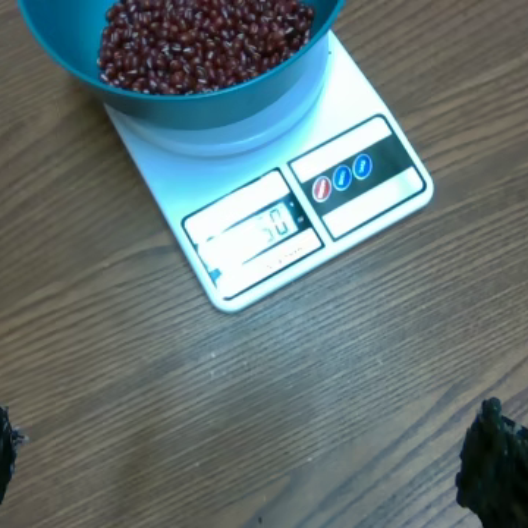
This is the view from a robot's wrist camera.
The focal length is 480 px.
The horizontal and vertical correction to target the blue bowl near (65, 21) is 97 mm to the left and 78 mm up.
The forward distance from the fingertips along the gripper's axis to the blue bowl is 218 mm.
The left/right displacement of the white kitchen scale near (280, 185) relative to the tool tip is 22 mm to the right.
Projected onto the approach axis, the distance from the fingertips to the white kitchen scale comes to 206 mm.
